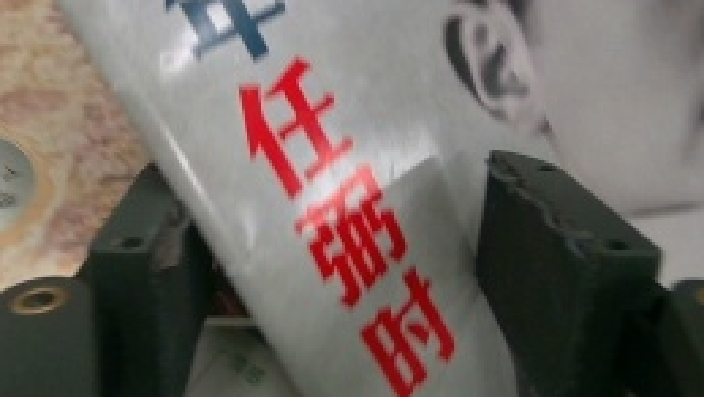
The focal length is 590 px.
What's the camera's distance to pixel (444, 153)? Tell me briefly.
In this image, the depth of pixel (444, 153) is roughly 3.9 in.
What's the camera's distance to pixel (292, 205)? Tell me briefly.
In this image, the depth of pixel (292, 205) is roughly 3.1 in.
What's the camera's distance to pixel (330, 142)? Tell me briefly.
In this image, the depth of pixel (330, 142) is roughly 3.3 in.
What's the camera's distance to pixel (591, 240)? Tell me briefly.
In this image, the depth of pixel (591, 240) is roughly 2.8 in.
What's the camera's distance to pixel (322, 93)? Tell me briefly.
In this image, the depth of pixel (322, 93) is roughly 3.3 in.
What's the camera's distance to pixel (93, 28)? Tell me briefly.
In this image, the depth of pixel (93, 28) is roughly 2.6 in.
